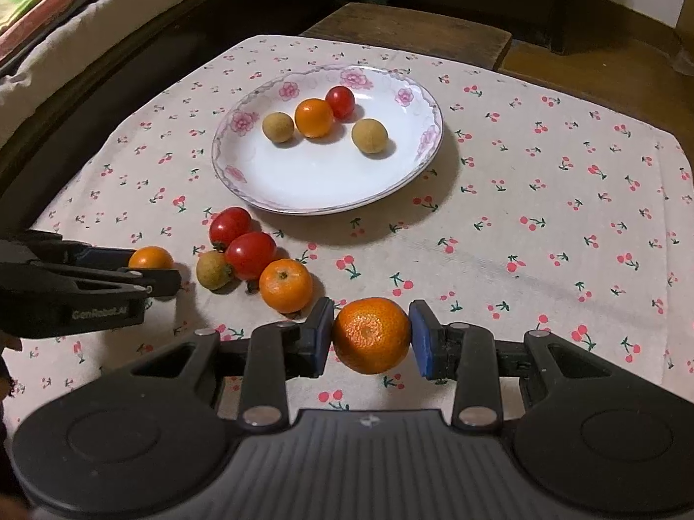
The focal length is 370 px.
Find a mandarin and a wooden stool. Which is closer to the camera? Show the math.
Mandarin: at (285, 284), depth ≈ 21.2 cm
Wooden stool: at (406, 27), depth ≈ 46.4 cm
Depths: 21.2 < 46.4
Closer to the camera: mandarin
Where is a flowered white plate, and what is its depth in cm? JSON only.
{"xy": [316, 180], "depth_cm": 28.1}
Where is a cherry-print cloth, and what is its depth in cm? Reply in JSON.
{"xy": [538, 195], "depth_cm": 26.2}
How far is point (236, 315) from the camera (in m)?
0.22
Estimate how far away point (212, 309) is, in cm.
22.7
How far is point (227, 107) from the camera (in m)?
0.36
